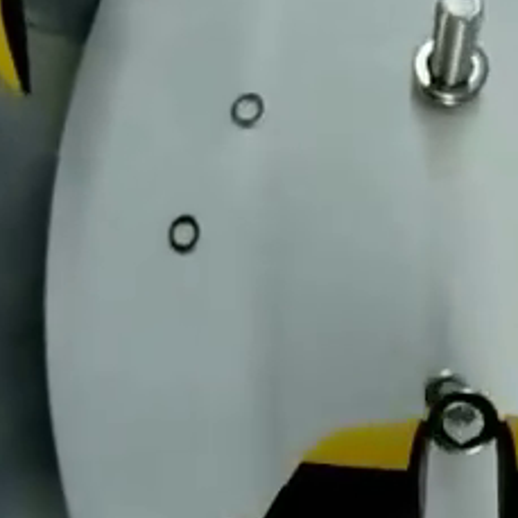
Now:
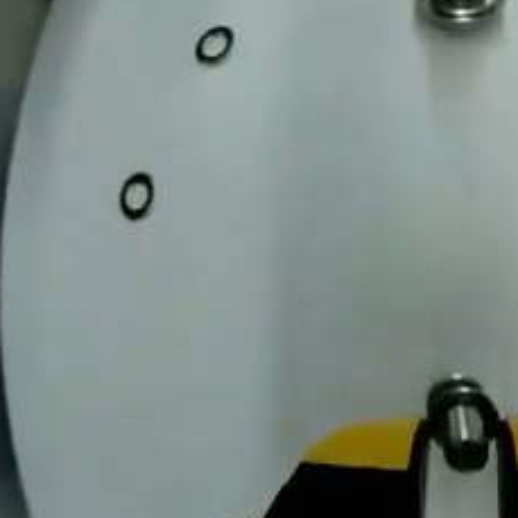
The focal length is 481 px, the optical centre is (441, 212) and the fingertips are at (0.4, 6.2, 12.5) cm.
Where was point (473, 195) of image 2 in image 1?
[458, 238]
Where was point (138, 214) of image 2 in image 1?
[186, 249]
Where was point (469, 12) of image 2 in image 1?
[455, 96]
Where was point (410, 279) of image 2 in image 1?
[408, 303]
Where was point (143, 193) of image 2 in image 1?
[190, 232]
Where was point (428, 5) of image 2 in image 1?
[423, 89]
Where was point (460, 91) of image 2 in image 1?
[448, 155]
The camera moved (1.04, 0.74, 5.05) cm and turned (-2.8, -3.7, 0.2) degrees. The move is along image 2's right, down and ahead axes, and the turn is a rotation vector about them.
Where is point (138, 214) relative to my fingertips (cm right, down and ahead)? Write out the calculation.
In image 1: (186, 249)
Lens distortion: too large to triangulate
Depth by eye ≈ 16.1 cm
Right of the camera ≈ -11.8 cm
Down from the camera ≈ 0.1 cm
Offset = (right, down, depth) - fingertips = (-11.8, 0.1, 16.1) - (0.4, 6.2, 12.5) = (-12.2, -6.1, 3.6) cm
Between the fingers? no
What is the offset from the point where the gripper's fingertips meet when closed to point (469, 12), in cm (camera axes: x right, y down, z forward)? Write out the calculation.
In image 1: (455, 96)
Lens distortion: too large to triangulate
Depth by eye ≈ 15.8 cm
Right of the camera ≈ 1.0 cm
Down from the camera ≈ -7.0 cm
Offset = (right, down, depth) - fingertips = (1.0, -7.0, 15.8) - (0.4, 6.2, 12.5) = (0.6, -13.2, 3.3) cm
Between the fingers? no
